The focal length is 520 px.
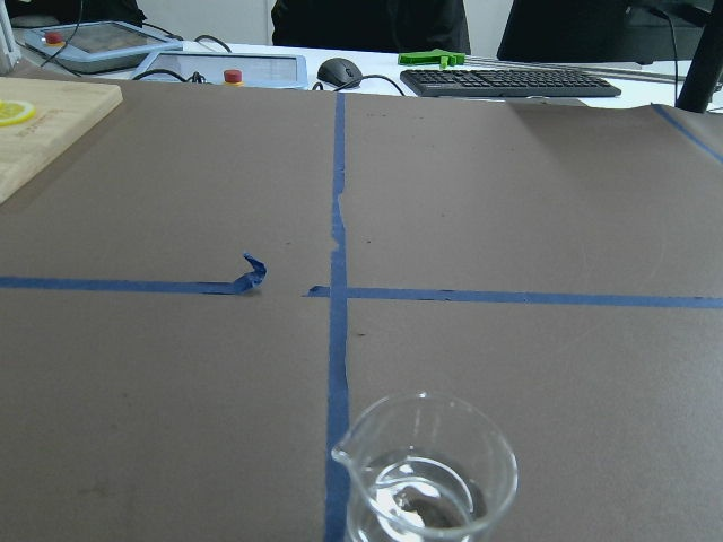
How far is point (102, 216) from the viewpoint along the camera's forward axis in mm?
365

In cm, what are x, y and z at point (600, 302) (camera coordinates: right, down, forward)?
(14.8, 2.0, 32.5)

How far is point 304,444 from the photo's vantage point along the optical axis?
8.85 inches

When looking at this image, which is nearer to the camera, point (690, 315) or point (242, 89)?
point (690, 315)

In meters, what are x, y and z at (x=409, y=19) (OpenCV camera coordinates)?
(0.130, -0.698, 1.459)

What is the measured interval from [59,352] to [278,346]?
10.7 centimetres

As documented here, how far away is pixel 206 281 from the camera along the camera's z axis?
1.027 ft

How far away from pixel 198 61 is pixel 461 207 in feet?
2.509

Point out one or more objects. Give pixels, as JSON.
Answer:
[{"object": "beaker", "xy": [428, 474]}]

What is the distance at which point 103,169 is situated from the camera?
42.3 centimetres

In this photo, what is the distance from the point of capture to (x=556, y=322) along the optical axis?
306 millimetres

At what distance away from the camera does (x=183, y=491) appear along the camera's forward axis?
0.203m

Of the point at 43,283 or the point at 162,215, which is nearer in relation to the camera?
the point at 43,283

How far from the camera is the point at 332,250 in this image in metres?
0.351

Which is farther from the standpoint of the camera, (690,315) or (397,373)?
(690,315)

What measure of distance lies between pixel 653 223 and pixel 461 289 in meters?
0.200

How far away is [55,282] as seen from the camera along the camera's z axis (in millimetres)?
302

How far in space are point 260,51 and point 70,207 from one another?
3.000ft
